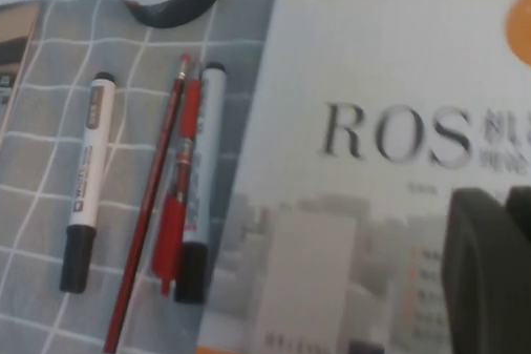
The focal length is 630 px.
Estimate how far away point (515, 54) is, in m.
0.301
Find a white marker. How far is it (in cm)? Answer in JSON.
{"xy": [82, 230], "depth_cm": 37.8}
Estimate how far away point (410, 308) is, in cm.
27.1
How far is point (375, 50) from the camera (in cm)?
32.9
